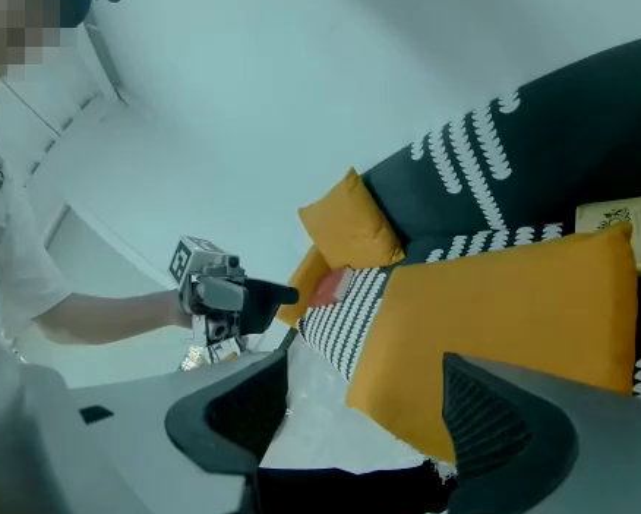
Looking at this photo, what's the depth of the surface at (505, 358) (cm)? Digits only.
21.2
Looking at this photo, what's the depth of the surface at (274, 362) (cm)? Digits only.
8.2
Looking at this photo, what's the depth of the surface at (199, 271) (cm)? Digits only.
30.6
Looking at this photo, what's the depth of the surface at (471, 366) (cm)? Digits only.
6.5
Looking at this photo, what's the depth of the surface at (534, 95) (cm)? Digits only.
22.3
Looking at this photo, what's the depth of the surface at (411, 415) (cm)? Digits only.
29.7
